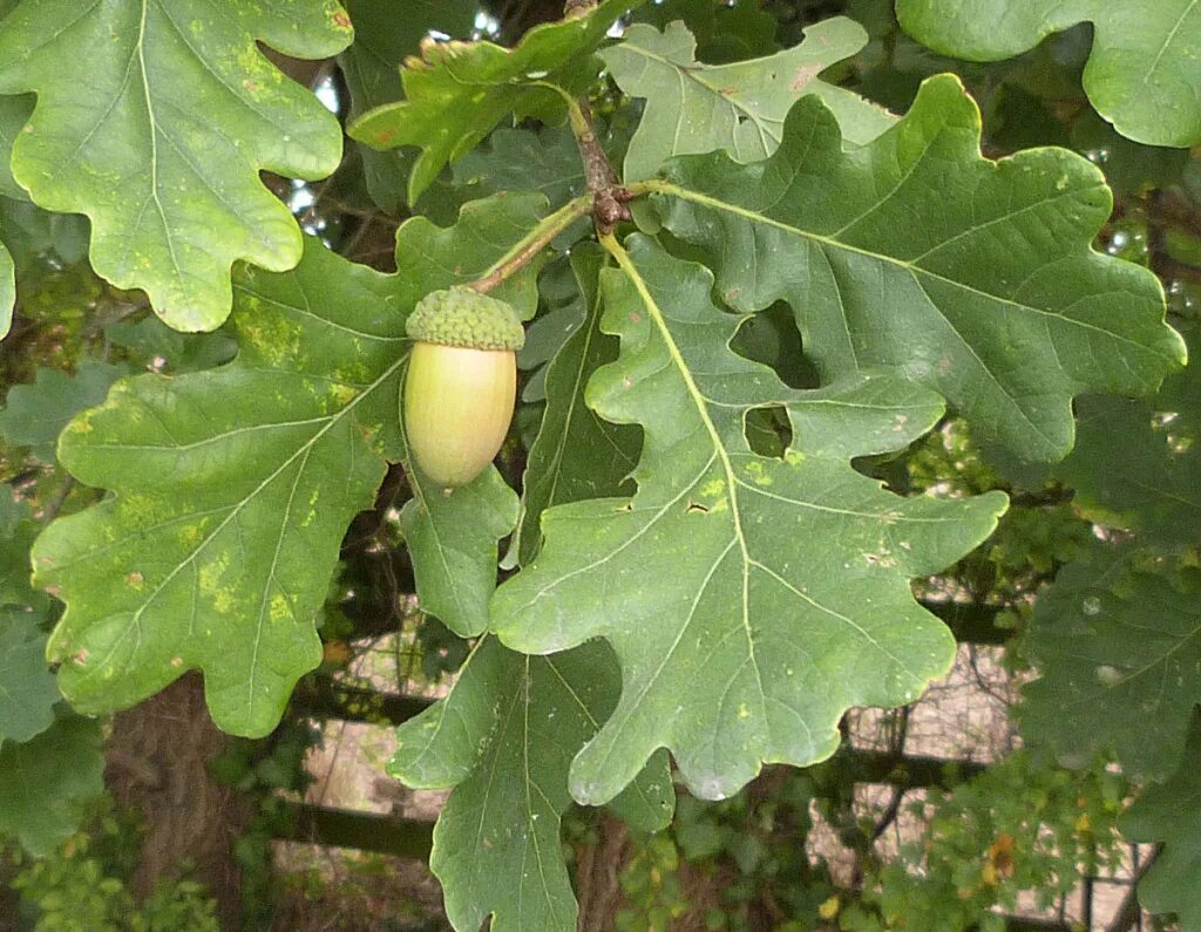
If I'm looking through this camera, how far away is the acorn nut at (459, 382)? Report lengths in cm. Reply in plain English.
It's roughly 24.4 cm from the lens.
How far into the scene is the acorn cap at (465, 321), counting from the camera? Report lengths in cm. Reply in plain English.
The depth is 24.6 cm.
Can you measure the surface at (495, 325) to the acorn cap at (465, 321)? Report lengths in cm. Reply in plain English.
Roughly 0.5 cm in a straight line.
